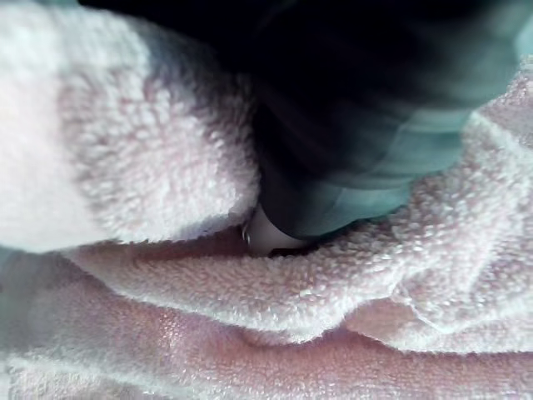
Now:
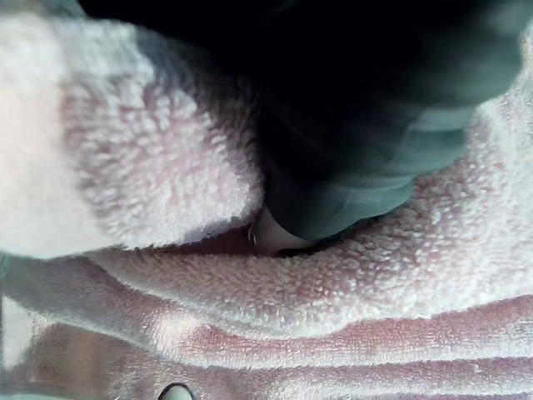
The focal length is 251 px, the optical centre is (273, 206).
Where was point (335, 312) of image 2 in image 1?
moved
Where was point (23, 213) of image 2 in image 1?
moved
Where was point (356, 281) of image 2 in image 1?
moved
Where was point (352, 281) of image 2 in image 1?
moved
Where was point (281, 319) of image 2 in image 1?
moved
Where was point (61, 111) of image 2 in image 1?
moved
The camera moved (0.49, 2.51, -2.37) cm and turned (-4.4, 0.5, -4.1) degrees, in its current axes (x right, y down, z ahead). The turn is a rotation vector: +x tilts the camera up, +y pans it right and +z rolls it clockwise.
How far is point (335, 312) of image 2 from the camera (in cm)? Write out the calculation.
Match in image 1: it moved, so can't triangulate
Estimated depth ≈ 6.7 cm
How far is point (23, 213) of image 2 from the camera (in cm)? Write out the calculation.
Match in image 1: it moved, so can't triangulate
Estimated depth ≈ 6.7 cm
